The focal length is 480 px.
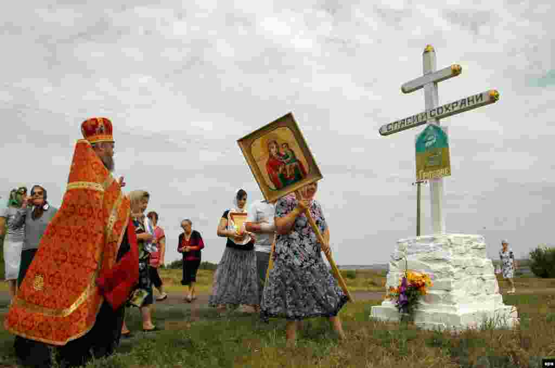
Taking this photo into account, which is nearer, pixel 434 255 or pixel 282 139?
pixel 282 139

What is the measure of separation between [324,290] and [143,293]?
1.97 m

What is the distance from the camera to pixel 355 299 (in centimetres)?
1219

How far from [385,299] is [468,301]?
1304 mm

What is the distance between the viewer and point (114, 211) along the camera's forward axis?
4.38m

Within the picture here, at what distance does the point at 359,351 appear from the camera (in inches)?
195

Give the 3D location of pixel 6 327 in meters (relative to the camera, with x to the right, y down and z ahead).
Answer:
(-2.45, 1.29, 4.32)

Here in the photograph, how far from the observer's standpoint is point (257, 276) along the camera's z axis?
24.7 ft

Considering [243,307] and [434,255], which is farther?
[243,307]

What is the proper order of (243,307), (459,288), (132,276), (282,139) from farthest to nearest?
(243,307)
(459,288)
(282,139)
(132,276)

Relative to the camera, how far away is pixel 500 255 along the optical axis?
17172 millimetres

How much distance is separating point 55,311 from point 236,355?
1.72 meters

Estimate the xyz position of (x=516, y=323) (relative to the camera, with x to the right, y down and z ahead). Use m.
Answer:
(3.53, 2.06, 7.07)

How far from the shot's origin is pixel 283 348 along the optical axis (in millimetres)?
4949

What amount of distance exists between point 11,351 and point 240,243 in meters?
4.09

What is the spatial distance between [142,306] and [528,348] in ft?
15.1

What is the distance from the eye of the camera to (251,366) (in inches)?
171

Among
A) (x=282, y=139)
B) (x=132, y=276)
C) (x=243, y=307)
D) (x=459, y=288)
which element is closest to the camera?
(x=132, y=276)

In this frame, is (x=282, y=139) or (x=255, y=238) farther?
(x=255, y=238)

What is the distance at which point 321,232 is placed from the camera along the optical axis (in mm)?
5590

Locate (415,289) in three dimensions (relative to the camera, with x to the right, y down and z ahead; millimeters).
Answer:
(2030, 1551, 7027)

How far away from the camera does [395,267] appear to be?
7.70 m

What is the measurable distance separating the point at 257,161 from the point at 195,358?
7.21ft
